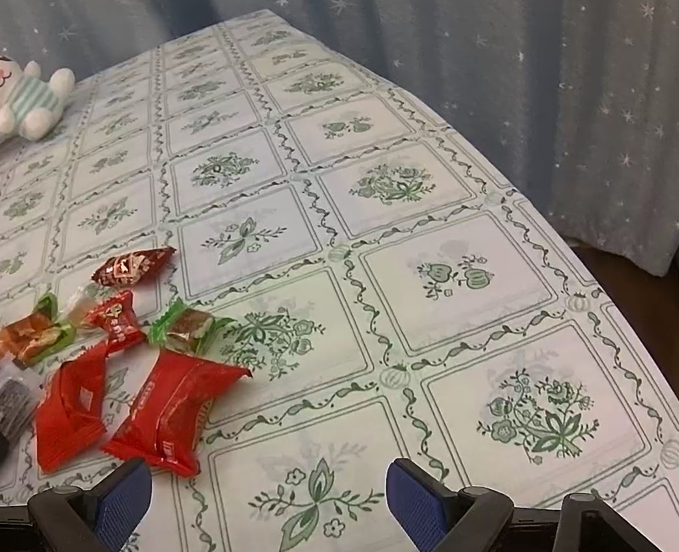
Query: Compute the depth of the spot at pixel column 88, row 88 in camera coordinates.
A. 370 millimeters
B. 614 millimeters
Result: B.
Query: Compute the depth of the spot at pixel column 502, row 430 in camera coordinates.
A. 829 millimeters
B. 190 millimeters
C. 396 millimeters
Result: B.
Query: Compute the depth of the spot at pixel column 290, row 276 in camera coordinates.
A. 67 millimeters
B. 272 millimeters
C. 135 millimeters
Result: B.
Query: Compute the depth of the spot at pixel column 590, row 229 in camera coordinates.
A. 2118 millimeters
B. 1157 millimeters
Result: B.
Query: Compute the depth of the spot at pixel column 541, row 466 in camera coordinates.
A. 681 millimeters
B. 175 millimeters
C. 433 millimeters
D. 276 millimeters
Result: B.
